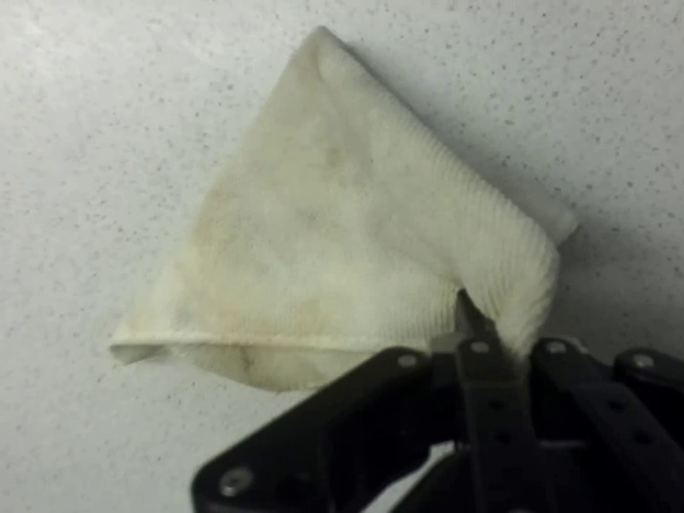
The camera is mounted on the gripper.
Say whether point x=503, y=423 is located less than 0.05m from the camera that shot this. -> No.
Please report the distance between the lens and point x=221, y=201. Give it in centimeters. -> About 24.2cm from the camera.
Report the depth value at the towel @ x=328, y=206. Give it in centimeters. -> That's 21.5cm.
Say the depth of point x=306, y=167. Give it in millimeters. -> That's 221mm.
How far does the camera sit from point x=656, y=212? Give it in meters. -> Somewhere near 0.195m.
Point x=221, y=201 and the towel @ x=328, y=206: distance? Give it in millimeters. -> About 56mm.
